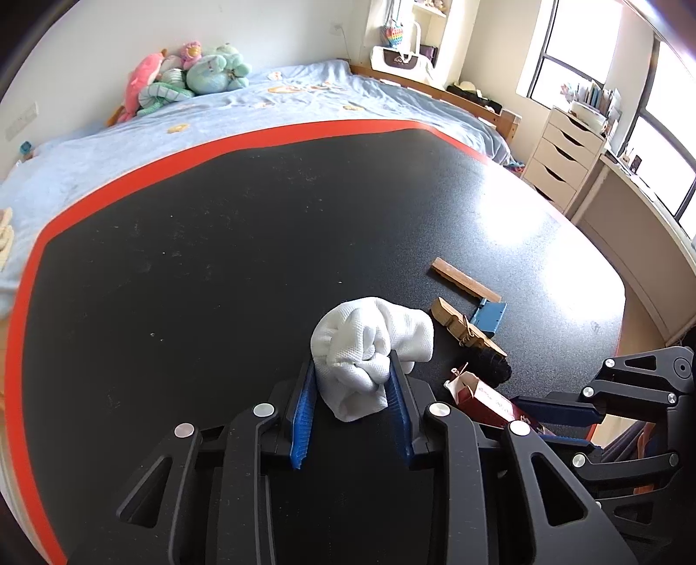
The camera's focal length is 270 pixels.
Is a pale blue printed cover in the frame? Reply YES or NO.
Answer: YES
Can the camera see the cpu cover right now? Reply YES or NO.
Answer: NO
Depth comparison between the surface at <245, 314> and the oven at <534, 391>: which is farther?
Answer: I don't see any oven in this image.
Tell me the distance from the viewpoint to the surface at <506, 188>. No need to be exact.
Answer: I'd say 0.32 m.
